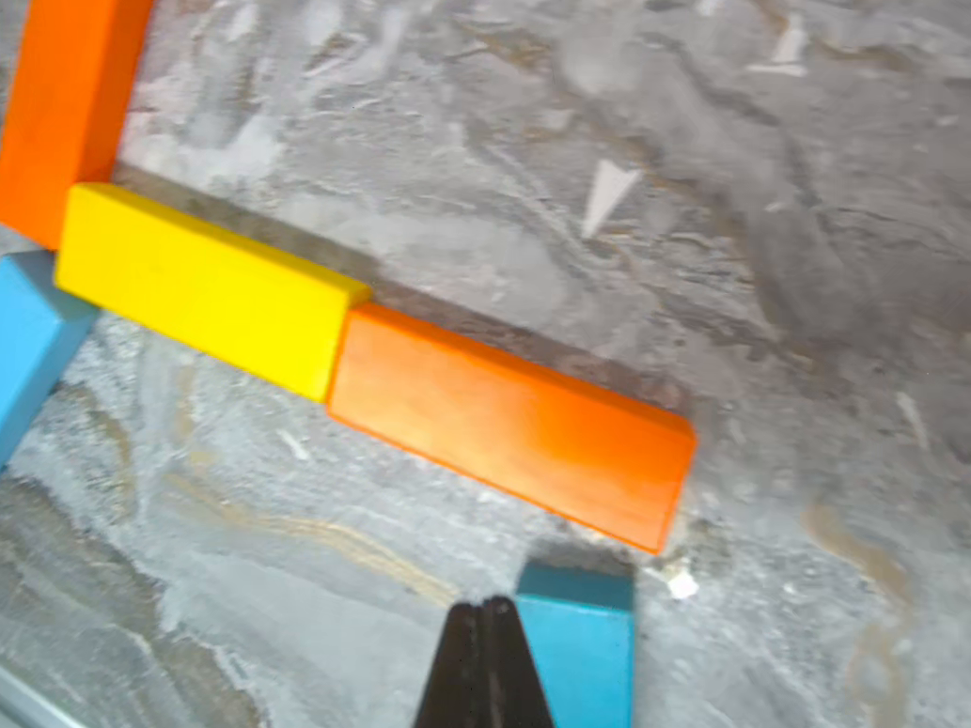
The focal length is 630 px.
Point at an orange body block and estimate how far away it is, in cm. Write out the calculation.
Pixel: (568, 444)
Endpoints: (338, 363), (680, 489)
Apparent span = sqrt((680 - 338)^2 + (489 - 363)^2) = 364 px
Actual span: about 8.8 cm
Distance = focal length * actual span / apparent span = 630 * 8.8 / 364 = 15.2 cm
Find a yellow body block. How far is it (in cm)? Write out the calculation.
Pixel: (249, 303)
Endpoints: (178, 340), (225, 230)
Apparent span = sqrt((225 - 178)^2 + (340 - 230)^2) = 120 px
Actual span: about 3.2 cm
Distance = focal length * actual span / apparent span = 630 * 3.2 / 120 = 16.8 cm
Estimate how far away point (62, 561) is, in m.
0.213
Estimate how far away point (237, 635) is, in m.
0.197
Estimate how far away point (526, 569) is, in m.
0.167
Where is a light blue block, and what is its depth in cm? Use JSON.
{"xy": [23, 331], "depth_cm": 19.0}
